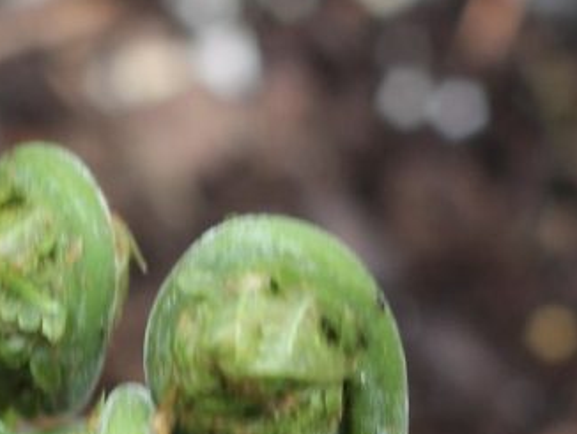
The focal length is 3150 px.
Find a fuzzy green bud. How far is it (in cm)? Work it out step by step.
Pixel: (29, 287)
Edges: (0, 411), (61, 149)
Apparent span = √((61 - 0)² + (411 - 149)²) = 269 px
Actual span ≈ 2.5 cm
Distance = focal length × actual span / apparent span = 3150 × 2.5 / 269 = 29.3 cm
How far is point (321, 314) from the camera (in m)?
0.28
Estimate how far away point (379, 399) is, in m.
0.29
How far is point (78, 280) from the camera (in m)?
0.29
